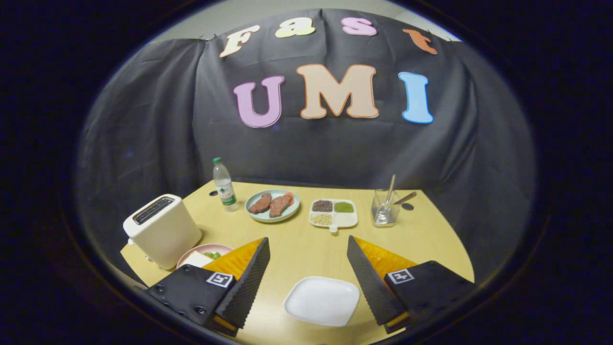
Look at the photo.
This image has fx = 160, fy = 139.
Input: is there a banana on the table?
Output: no, no banana in view
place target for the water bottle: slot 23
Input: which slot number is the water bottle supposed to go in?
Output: the water bottle should go in slot 23.
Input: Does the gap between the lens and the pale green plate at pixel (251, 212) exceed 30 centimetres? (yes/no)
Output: yes
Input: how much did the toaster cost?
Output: can't tell from the photo
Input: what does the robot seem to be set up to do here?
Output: some kind of food prep
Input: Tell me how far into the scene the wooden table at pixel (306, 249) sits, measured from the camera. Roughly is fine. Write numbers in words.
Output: thirty-nine centimetres
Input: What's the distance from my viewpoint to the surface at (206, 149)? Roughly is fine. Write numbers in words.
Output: eighty-three centimetres
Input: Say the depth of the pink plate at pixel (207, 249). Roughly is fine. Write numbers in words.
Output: thirty-three centimetres
